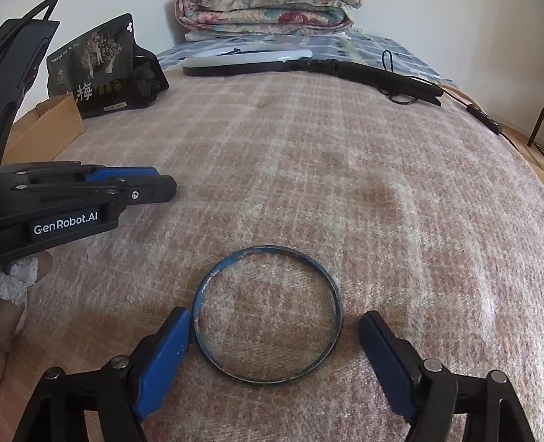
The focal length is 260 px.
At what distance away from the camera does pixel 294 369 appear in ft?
0.32

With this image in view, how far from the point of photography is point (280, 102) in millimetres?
274

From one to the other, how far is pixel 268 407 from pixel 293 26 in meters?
1.16

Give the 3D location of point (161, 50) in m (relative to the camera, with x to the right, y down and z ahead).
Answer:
(-0.468, -0.743, 0.859)

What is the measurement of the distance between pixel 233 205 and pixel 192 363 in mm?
97

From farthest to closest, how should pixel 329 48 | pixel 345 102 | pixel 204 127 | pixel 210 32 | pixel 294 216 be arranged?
pixel 210 32 > pixel 329 48 > pixel 345 102 > pixel 204 127 > pixel 294 216

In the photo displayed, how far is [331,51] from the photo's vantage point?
1.952ft

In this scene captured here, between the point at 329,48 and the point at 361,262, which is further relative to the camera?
the point at 329,48

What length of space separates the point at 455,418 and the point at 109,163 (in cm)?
32.2

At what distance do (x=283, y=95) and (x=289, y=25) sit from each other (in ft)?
2.78

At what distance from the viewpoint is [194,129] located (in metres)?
0.24

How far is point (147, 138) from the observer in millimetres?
238

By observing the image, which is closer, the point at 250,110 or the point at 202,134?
the point at 202,134

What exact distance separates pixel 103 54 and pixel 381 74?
1.346ft

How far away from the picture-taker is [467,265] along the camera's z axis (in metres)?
0.12

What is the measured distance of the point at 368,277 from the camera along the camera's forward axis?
125mm

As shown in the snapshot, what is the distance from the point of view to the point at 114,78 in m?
0.28

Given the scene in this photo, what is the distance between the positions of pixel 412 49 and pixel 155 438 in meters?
1.75

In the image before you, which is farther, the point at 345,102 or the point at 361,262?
the point at 345,102

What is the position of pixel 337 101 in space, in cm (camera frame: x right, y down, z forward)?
(7.7, -14.3, 27.9)

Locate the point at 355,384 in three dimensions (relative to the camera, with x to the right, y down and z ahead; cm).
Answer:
(3.6, 6.9, 9.0)

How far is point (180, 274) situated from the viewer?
0.13m

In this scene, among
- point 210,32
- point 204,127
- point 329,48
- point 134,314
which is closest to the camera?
point 134,314
